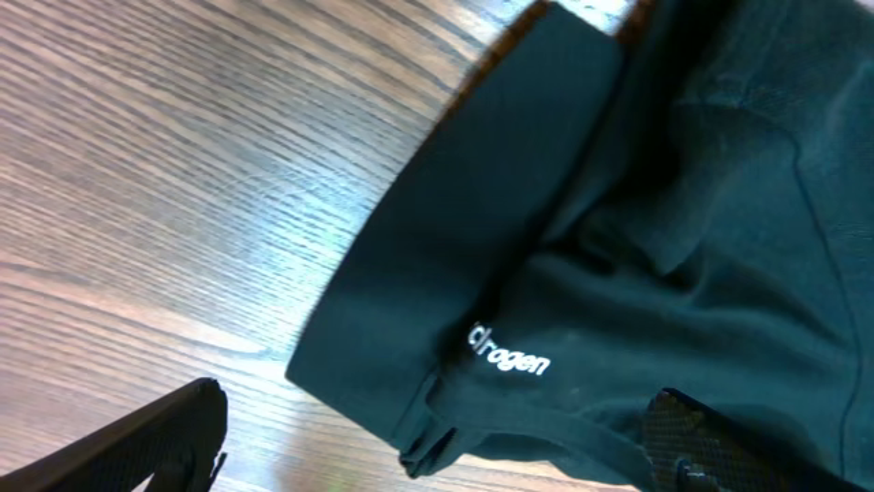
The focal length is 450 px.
### In your own frame, how far and which ways do you need to move to touch the black fabric at column 623, row 217? Measure in inches. Reply in plain English.
2.4 inches to the right, 0.7 inches up and 2.5 inches forward to reach the black fabric at column 623, row 217.

